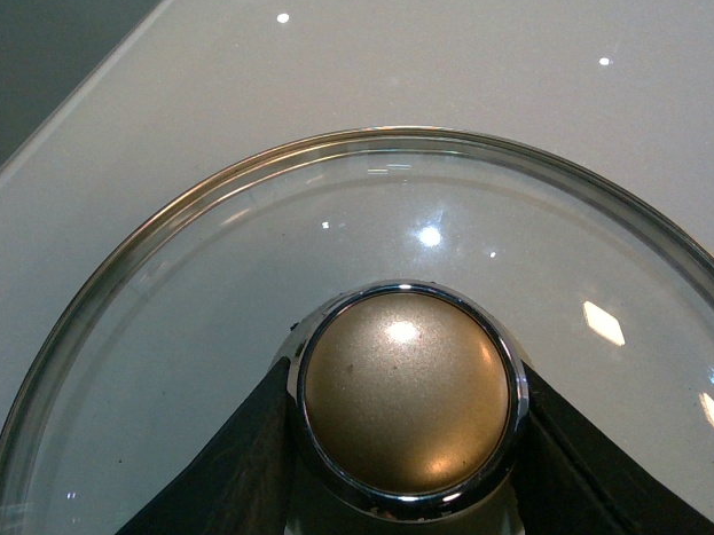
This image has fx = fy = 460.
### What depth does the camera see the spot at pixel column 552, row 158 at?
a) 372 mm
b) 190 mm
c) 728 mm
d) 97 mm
b) 190 mm

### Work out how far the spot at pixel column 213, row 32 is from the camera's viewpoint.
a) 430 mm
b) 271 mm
b) 271 mm

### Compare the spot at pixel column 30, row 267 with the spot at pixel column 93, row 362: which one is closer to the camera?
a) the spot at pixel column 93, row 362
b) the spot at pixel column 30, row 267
a) the spot at pixel column 93, row 362

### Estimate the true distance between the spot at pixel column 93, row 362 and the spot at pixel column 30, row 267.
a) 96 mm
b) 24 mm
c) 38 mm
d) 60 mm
d) 60 mm

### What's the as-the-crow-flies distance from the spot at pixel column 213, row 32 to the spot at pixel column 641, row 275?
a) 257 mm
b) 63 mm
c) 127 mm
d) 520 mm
a) 257 mm

